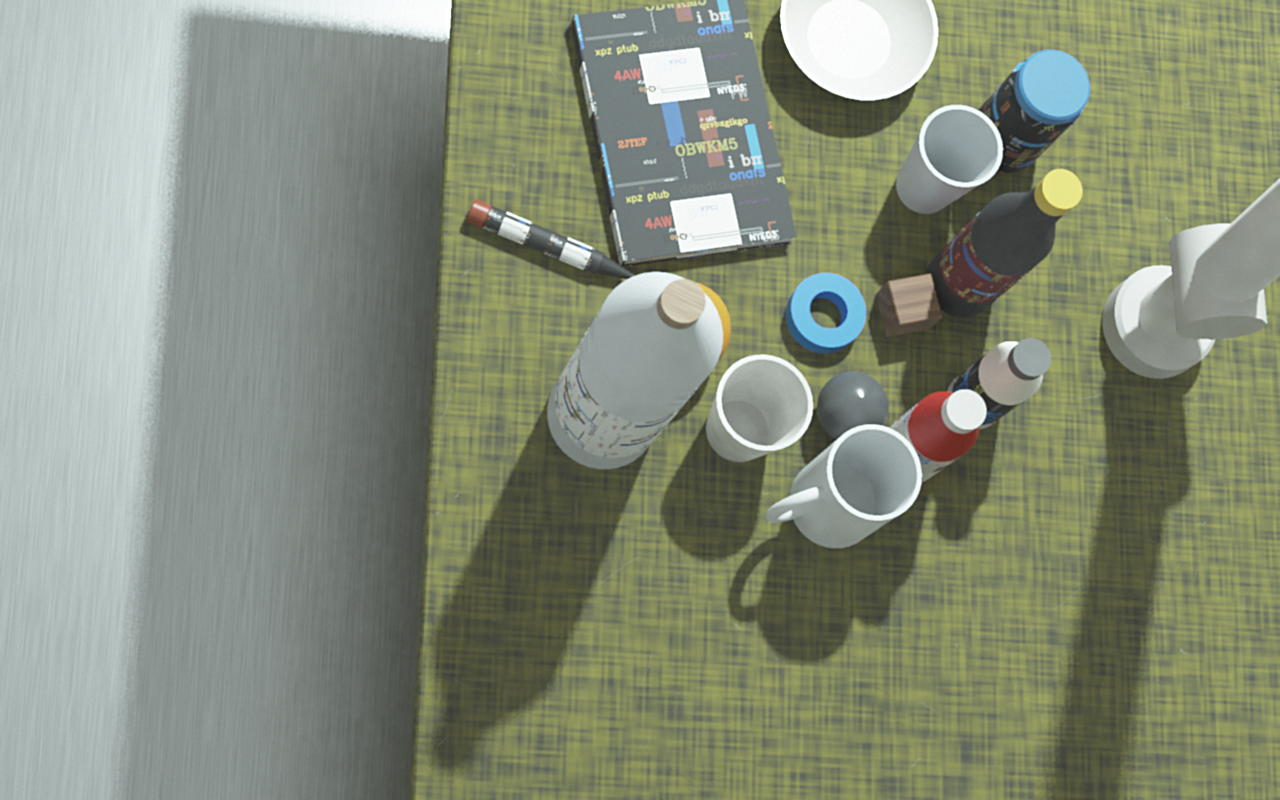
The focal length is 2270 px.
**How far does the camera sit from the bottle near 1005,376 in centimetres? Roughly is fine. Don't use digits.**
One hundred seventy-three centimetres

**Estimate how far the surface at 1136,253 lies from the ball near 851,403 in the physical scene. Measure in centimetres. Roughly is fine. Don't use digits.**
Thirty-one centimetres

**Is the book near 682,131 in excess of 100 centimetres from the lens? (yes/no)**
Yes

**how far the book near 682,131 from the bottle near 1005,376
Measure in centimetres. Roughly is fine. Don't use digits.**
Thirty-three centimetres

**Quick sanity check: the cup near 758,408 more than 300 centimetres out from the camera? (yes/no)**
No

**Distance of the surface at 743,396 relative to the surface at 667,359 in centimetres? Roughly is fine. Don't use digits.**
Twenty-eight centimetres

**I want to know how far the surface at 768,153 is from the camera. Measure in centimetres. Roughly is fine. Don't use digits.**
One hundred eighty-five centimetres

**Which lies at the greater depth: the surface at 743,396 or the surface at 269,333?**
The surface at 269,333

